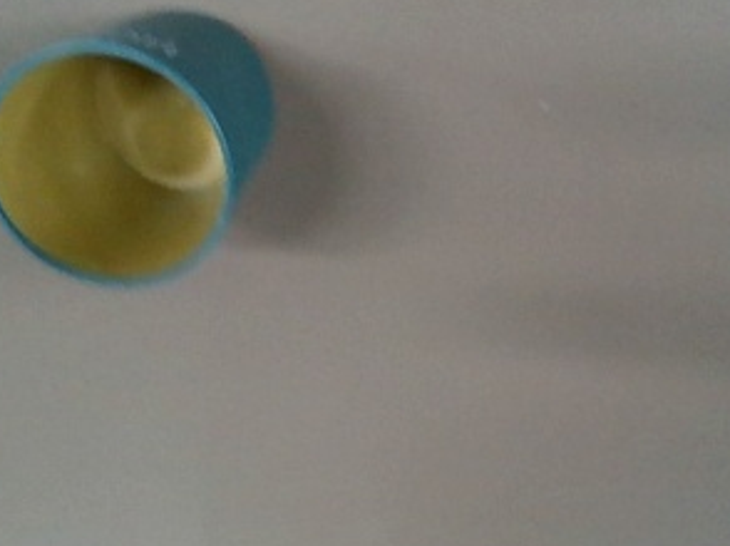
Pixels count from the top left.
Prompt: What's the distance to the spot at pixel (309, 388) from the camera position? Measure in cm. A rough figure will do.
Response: 45 cm

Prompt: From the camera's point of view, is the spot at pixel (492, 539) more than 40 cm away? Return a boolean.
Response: True

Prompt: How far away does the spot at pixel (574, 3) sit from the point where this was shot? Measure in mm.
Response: 365 mm

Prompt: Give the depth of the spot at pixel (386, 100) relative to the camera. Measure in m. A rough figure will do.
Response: 0.39 m

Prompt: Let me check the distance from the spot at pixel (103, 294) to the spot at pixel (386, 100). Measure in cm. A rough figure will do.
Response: 16 cm

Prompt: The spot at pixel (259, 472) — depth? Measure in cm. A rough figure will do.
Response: 47 cm

